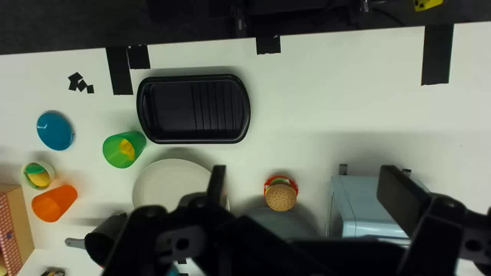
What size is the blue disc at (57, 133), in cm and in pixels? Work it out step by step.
Real size ≈ 9.8 cm
Opposite edges: (40, 116), (69, 145)
Size in the image = √((69 − 40)² + (145 − 116)²) = 41 px
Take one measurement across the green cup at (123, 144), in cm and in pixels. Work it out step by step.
Real size ≈ 7.9 cm
Opposite edges: (121, 133), (128, 166)
Size in the image = √((128 − 121)² + (166 − 133)²) = 34 px
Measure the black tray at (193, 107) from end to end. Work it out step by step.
Real size ≈ 25.5 cm
Opposite edges: (137, 109), (250, 108)
Size in the image = √((250 − 137)² + (109 − 108)²) = 113 px
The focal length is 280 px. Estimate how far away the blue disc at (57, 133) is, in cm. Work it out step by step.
Distance = focal length × real size / size in the image = 280 × 9.8 / 41 = 66.9 cm
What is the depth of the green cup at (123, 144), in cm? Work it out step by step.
Distance = focal length × real size / size in the image = 280 × 7.9 / 34 = 65.1 cm
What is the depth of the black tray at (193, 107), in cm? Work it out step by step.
Distance = focal length × real size / size in the image = 280 × 25.5 / 113 = 63.2 cm
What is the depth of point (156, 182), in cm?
71.6
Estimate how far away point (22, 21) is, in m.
1.423
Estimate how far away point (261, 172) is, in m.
0.671
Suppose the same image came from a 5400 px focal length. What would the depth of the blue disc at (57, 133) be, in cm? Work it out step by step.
Distance = focal length × real size / size in the image = 5400 × 9.8 / 41 = 1290.7 cm
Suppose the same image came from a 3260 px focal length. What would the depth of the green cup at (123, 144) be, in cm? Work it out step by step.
Distance = focal length × real size / size in the image = 3260 × 7.9 / 34 = 757.5 cm
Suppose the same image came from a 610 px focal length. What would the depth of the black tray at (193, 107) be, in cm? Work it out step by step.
Distance = focal length × real size / size in the image = 610 × 25.5 / 113 = 137.7 cm
